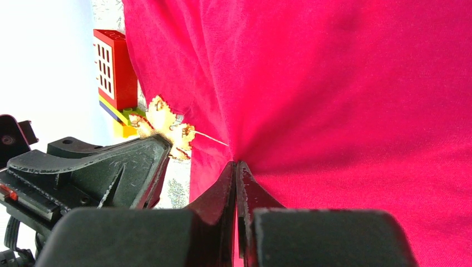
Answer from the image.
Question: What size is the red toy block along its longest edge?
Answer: Around 110 mm

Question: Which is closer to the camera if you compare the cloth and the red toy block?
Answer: The cloth

